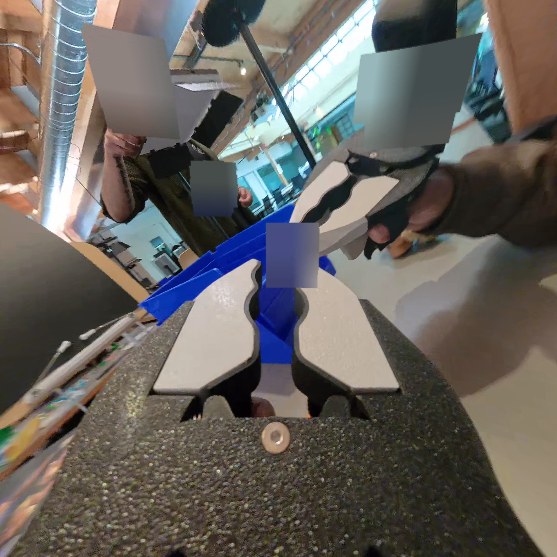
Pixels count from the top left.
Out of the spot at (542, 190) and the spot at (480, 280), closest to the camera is the spot at (542, 190).
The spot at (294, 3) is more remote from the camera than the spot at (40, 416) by 104.2 inches.
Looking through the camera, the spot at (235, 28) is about 51.3 inches away.
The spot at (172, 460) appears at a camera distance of 1.8 inches.
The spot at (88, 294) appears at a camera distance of 20.0 inches.
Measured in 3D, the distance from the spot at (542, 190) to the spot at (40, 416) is 89.5 inches.
